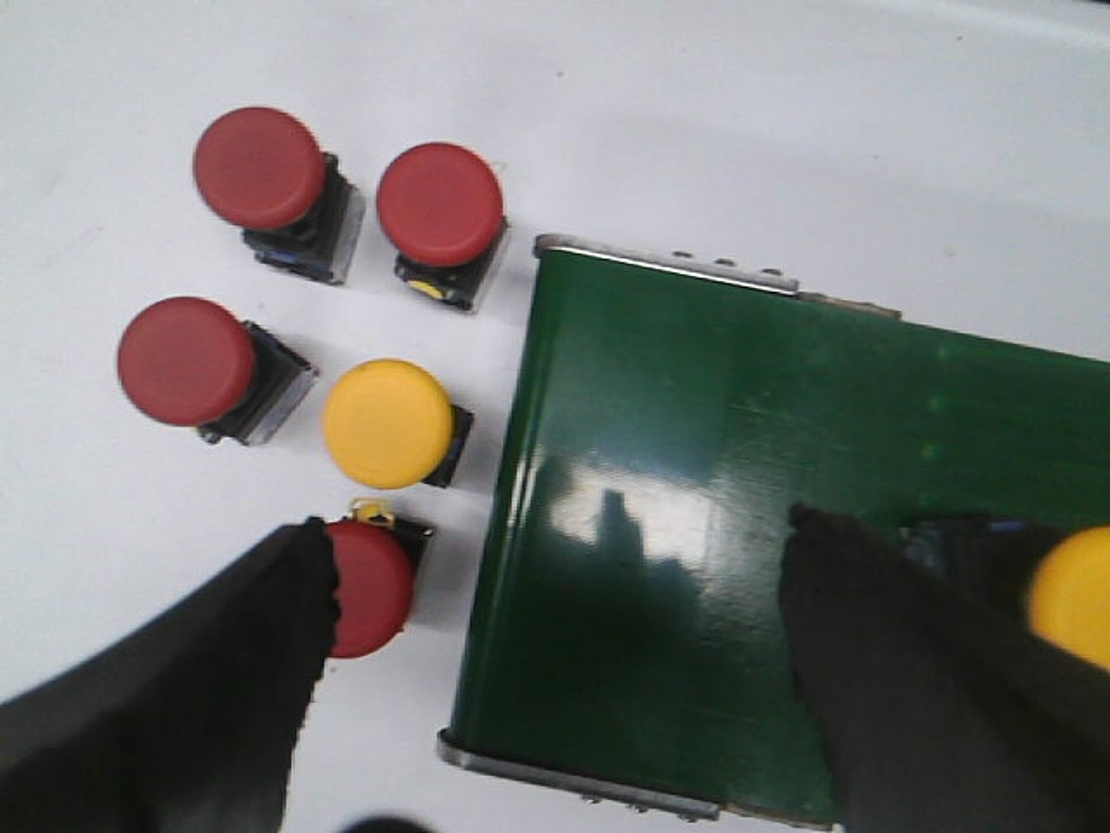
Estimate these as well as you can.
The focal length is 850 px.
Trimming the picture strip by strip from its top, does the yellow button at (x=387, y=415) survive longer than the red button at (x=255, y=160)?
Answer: yes
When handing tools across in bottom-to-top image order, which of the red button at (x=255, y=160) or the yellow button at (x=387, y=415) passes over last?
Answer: the red button
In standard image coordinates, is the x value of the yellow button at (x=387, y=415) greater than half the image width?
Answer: no
